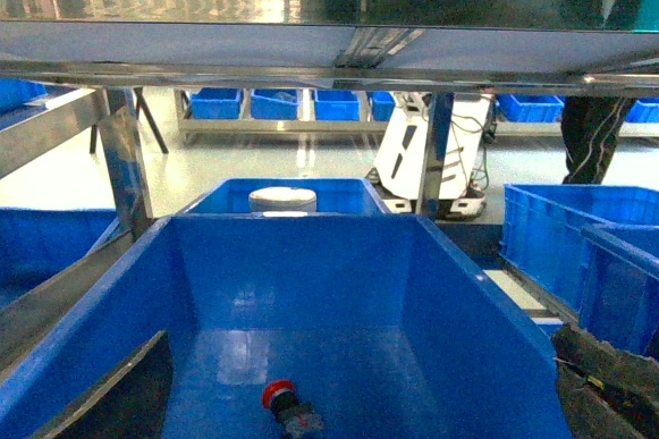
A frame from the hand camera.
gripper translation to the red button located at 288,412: 3.4 cm to the left, 28.9 cm down, 22.9 cm forward
